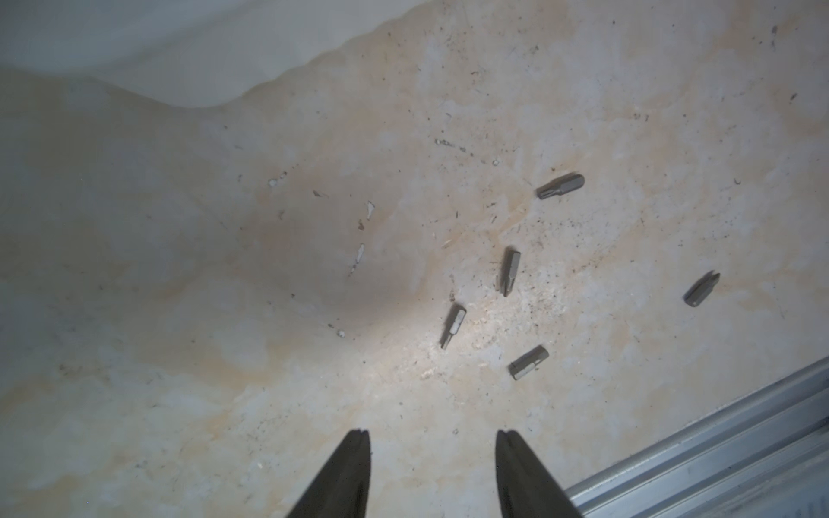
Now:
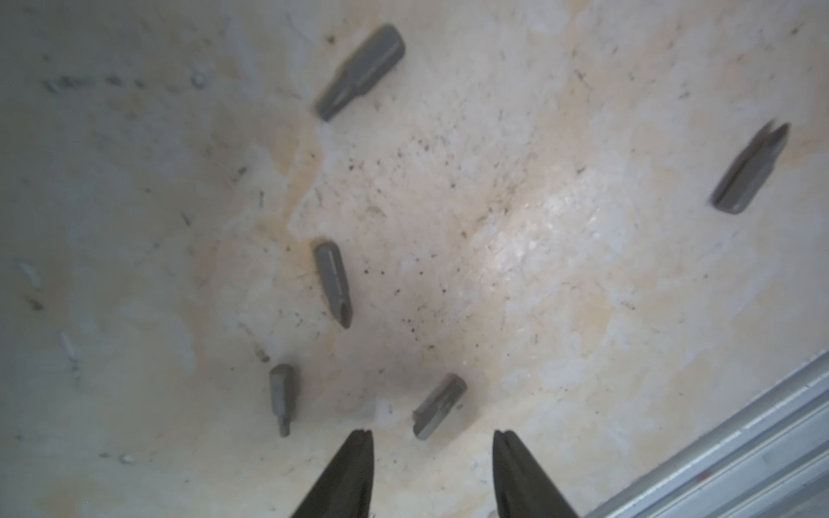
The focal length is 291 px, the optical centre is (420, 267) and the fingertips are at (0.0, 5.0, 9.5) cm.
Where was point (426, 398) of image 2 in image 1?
[520, 357]
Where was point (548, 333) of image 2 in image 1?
[595, 340]
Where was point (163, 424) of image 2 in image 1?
[376, 318]
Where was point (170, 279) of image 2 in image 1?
[432, 239]
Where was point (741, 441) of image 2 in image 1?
[676, 452]
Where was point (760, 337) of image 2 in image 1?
[696, 383]
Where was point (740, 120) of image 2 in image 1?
[700, 264]
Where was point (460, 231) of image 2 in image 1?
[572, 269]
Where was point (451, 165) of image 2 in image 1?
[580, 237]
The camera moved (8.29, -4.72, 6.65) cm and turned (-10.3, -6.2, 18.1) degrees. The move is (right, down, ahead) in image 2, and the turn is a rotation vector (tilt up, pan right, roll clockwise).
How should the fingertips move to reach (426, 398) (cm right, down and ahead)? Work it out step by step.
Match in image 1: (520, 357)
Lens distortion: small
Corrected for the turn = (520, 357) rotated by (10.3, 6.2, -18.1) degrees = (568, 265)
Parallax in x = 568 - 426 = 142 px
Pixels from centre = 568 - 420 = 148 px
Depth = (focal length * move right - pixels from centre * move ahead) / parallax = (291 * 8.29 - 148 * 6.65) / 142 = (2412.39 - 984.2) / 142 = 1428.19 / 142 = 10.1 cm
Right of the camera ≈ 0.2 cm
Down from the camera ≈ 4.3 cm
Offset = (right, down, depth) - fingertips = (0.2, 4.3, 10.1) - (0.0, 5.0, 9.5) = (0.2, -0.7, 0.6) cm
Would closing now pinch that exact spot? maybe
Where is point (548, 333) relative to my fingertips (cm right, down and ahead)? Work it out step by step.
Match in image 1: (595, 340)
Lens distortion: small
Corrected for the turn = (595, 340) rotated by (10.3, 6.2, -18.1) degrees = (645, 224)
Parallax in y = 224 - 333 = -109 px
Pixels from centre = 224 - 267 = -43 px
Depth = (focal length * move down - pixels from centre * move ahead) / parallax = (291 * (-4.72) - (-43) * 6.65) / (-109) = (-1373.52 - (-285.95)) / (-109) = -1087.57 / (-109) = 10.0 cm
Right of the camera ≈ 4.4 cm
Down from the camera ≈ 2.1 cm
Offset = (right, down, depth) - fingertips = (4.4, 2.1, 10.0) - (0.0, 5.0, 9.5) = (4.4, -2.9, 0.5) cm
Would closing now pinch that exact spot? no
